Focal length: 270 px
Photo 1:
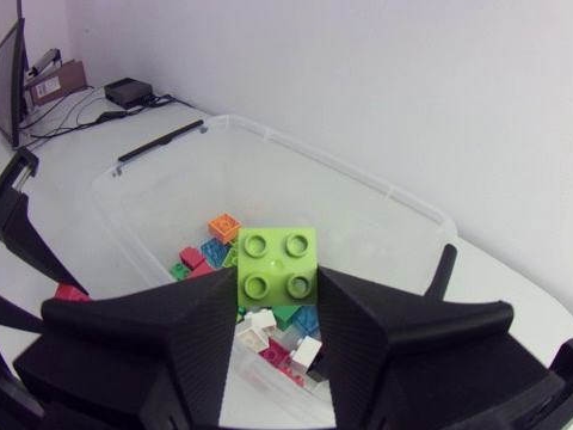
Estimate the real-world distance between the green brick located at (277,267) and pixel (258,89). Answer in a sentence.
My estimate is 0.568 meters.
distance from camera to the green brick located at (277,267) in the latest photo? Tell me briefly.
0.101 meters or so.
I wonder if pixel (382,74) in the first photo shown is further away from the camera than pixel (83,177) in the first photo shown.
no
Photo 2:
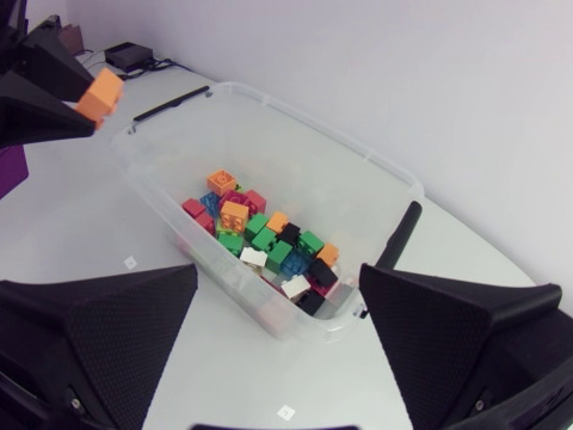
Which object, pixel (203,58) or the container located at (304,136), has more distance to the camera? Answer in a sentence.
That's pixel (203,58).
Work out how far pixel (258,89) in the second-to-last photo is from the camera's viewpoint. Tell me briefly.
0.574 meters.
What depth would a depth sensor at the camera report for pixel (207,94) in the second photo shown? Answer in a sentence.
Its depth is about 0.306 meters.
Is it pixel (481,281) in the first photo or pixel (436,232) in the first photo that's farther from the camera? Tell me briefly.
pixel (481,281) in the first photo
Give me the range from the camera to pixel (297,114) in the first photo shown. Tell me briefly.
0.548 meters from the camera.
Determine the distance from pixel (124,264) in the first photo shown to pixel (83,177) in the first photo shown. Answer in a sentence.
That's roughly 0.295 meters.
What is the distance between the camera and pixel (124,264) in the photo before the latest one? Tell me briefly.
0.343 meters or so.
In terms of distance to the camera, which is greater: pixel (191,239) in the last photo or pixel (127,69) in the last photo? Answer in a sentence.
Pixel (127,69) in the last photo is the more distant one.
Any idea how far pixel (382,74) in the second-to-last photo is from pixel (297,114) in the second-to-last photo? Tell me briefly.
0.209 meters
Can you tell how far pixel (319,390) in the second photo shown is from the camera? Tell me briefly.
Roughly 0.269 meters.
